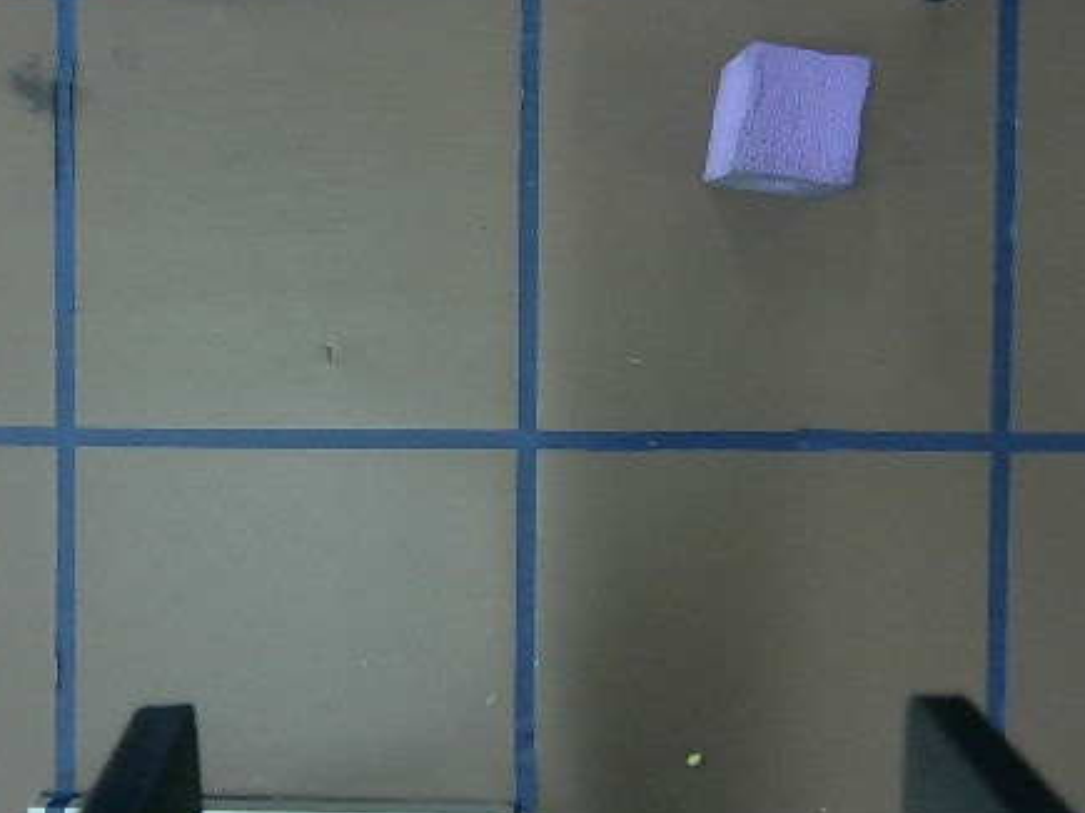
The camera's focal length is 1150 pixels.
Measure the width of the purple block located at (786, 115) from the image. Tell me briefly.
0.068m or so.
